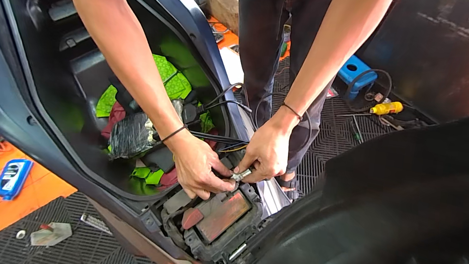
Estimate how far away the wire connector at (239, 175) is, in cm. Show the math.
Opposite edges: (230, 178), (251, 171)
Physical size ~ 4.3 cm
Size in pixels = sqrt((251 - 230)**2 + (178 - 171)**2) = 22 px
Focal length ~ 210 px
Distance from the camera = focal length * physical size / size in pixels = 210 * 4.3 / 22 = 41.0 cm
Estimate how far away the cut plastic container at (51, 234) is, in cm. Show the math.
Opposite edges: (30, 244), (70, 224)
Physical size ~ 20.6 cm
Size in pixels = sqrt((70 - 30)**2 + (244 - 224)**2) = 45 px
Distance from the camera = focal length * physical size / size in pixels = 210 * 20.6 / 45 = 96.1 cm
